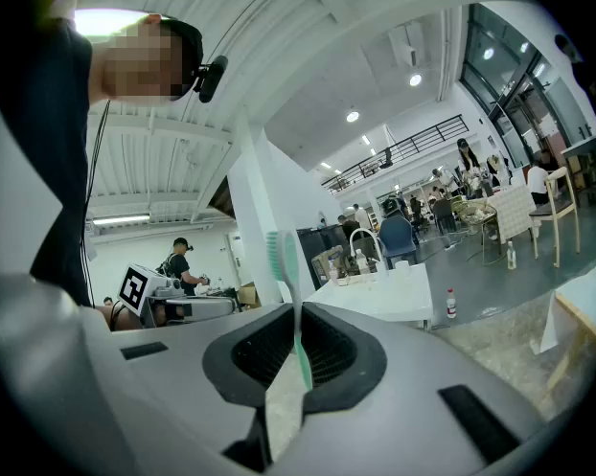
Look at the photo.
Let me know the depth of the spot at pixel (218, 288). Reply in plain English.
Maybe 2.10 m.
Work out how far the spot at pixel (263, 180) is from the camera's viewpoint. Reply in plain English.
Roughly 1.25 m.
Which is farther away in this picture, the spot at pixel (320, 273) or the spot at pixel (251, 153)? Reply in plain English.
The spot at pixel (320, 273) is farther.
How far from the camera would you say the spot at pixel (207, 200) is? Reply in plain English.
2.71 m, roughly.
Does the camera see the spot at pixel (263, 230) from a shorter distance than the spot at pixel (179, 292)? Yes or no?
no
Give an estimate of the distance between the spot at pixel (207, 200) and the spot at pixel (320, 273). Reply in plain English.
Roughly 2.72 m.
